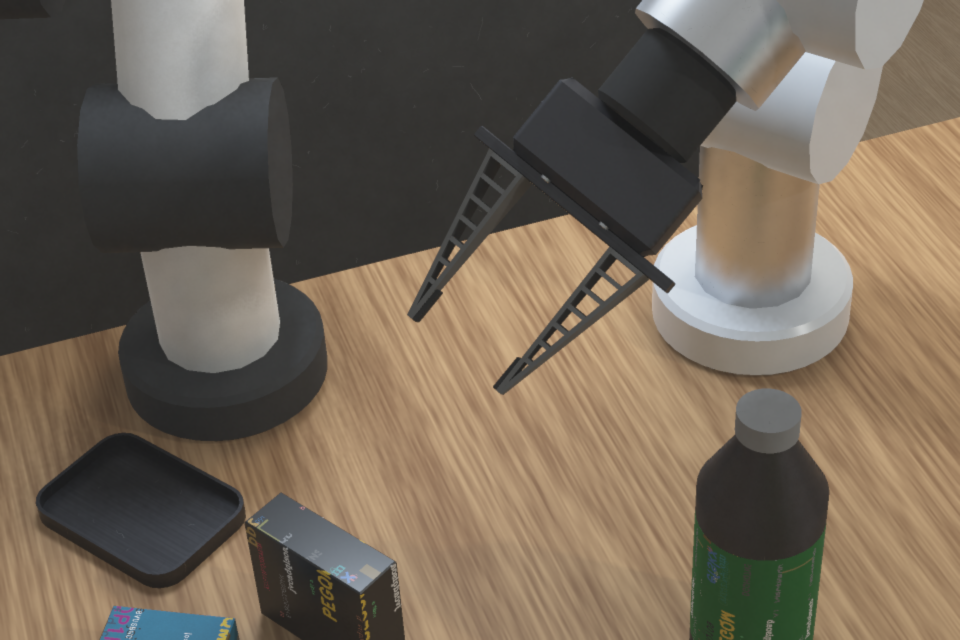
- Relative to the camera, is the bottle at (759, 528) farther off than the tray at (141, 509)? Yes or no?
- No.
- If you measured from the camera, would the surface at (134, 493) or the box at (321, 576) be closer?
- The box at (321, 576).
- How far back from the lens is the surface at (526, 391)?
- 1.096 meters.
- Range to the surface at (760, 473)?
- 0.835 meters.
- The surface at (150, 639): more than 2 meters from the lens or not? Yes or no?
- No.
